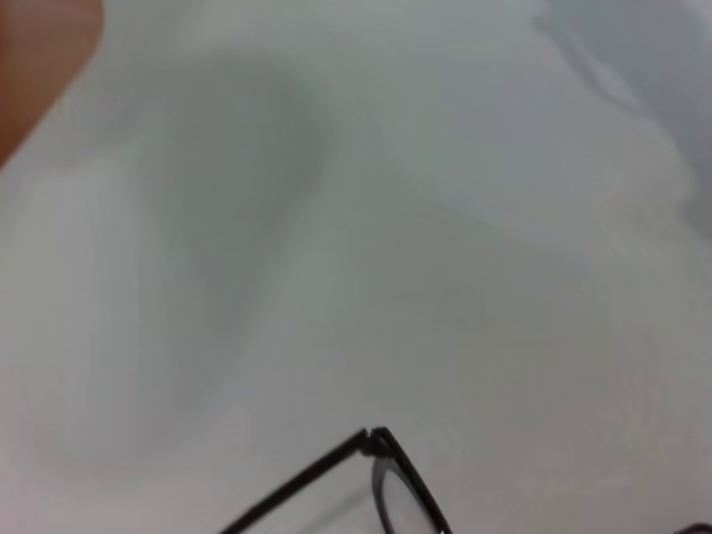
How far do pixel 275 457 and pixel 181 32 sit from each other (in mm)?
165

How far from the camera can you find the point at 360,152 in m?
0.300

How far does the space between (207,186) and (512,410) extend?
12.9 cm

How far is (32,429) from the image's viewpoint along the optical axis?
26.8 centimetres

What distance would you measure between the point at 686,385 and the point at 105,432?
0.188 metres

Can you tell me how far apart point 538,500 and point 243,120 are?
0.535 ft

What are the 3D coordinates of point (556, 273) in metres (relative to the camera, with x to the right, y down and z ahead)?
(0.068, 0.002, 0.287)

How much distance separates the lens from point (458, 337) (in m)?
0.270

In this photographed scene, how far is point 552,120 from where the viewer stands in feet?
1.035

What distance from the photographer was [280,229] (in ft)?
0.945

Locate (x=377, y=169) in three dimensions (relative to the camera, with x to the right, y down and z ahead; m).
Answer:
(0.008, -0.035, 0.298)

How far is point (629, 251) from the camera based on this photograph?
29.6cm

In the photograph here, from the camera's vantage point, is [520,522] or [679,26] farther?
[679,26]

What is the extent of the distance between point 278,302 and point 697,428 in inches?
5.50

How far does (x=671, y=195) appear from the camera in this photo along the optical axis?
12.23 inches

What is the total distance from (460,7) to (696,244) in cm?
12.9

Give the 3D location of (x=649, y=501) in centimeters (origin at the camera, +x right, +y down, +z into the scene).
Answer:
(8.8, 7.1, 25.7)

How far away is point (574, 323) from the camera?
28.0cm

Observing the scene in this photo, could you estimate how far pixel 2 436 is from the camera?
10.44 inches
